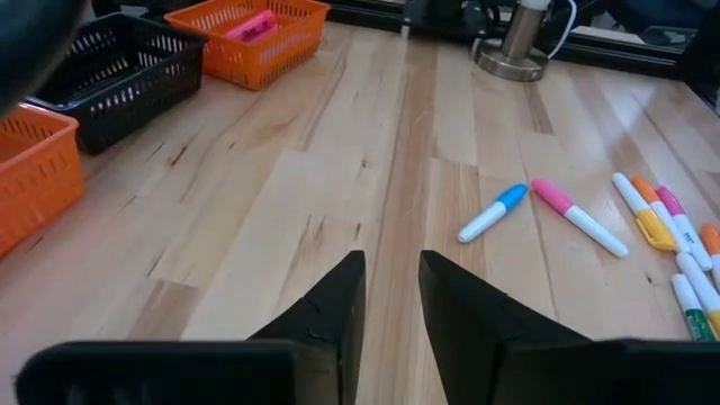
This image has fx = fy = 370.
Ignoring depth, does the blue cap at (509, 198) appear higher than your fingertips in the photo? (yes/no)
yes
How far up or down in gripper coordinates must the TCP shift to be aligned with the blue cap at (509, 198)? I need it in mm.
39 mm down
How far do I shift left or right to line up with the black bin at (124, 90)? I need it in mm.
197 mm left
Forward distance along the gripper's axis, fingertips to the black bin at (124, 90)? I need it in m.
0.199 m
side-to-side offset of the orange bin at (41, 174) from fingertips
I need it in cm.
20.7 cm left
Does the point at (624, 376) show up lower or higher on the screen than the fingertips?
lower
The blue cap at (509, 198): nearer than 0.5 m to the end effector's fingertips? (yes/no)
yes
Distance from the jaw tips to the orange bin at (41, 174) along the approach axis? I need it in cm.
11.7 cm
